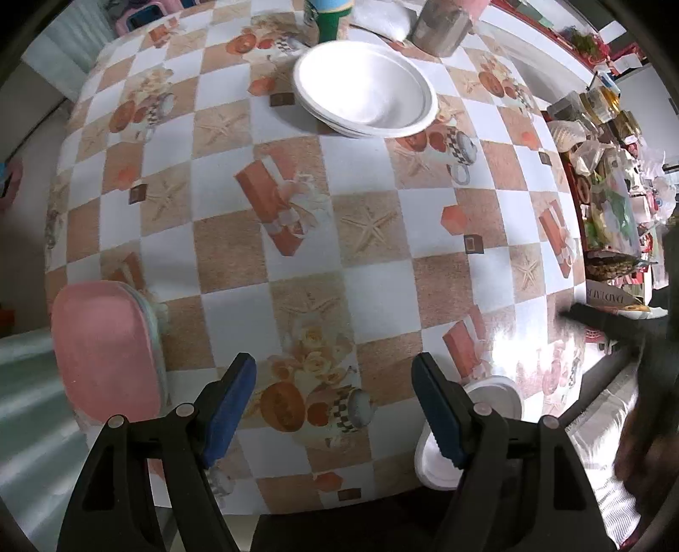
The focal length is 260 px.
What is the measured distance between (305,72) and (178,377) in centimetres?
30.2

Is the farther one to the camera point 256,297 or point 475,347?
point 475,347

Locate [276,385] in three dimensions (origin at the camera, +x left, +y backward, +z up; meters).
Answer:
(0.049, -0.211, -0.082)

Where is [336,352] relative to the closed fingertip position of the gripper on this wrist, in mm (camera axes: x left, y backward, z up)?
(-3, -85, -18)

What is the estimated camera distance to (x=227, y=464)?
205 mm

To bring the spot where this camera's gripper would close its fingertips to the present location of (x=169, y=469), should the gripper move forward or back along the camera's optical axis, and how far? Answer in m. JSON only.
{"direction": "back", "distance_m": 0.084}

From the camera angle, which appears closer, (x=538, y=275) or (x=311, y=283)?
(x=311, y=283)

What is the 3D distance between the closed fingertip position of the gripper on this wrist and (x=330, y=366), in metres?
0.090

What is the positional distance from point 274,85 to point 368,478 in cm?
42.2

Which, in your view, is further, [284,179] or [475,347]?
[475,347]

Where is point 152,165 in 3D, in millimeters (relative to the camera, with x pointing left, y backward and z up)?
(180, -193, 124)

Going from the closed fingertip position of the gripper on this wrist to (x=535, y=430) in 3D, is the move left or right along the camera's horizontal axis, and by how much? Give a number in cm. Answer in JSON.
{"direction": "right", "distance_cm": 6.9}

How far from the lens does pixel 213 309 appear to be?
204 mm

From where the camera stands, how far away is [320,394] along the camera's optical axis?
21.5 cm

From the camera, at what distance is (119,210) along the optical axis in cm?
18.9

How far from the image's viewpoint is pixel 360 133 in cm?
17.4

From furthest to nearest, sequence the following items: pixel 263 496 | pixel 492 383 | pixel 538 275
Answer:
pixel 538 275, pixel 263 496, pixel 492 383

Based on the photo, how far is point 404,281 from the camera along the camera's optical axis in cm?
22.1

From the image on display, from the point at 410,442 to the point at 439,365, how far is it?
8.6 cm

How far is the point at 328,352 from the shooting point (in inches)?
8.47

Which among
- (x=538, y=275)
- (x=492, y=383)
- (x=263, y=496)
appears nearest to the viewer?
(x=492, y=383)

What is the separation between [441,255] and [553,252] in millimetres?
177

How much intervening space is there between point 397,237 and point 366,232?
0.028 meters

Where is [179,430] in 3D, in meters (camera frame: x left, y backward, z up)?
(0.048, -0.062, -0.043)

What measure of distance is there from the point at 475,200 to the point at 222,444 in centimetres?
28.1

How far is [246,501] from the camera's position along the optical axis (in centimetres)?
20.6

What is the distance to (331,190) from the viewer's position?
8.39 inches
